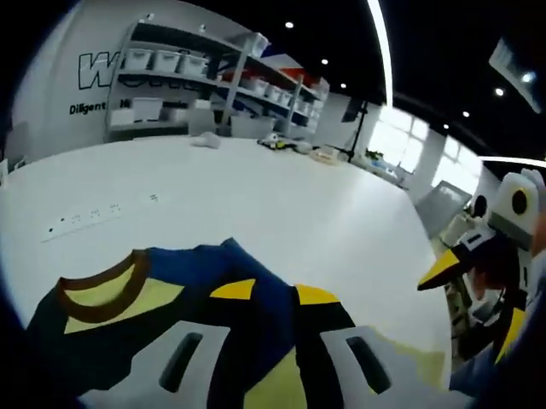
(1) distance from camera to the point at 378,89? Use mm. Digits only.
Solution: 3745
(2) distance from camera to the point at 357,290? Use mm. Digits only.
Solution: 223
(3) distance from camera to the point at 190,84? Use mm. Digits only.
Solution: 1964
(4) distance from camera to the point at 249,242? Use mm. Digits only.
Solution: 263
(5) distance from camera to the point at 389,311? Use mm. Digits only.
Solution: 190
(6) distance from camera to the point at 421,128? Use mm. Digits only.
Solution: 3813
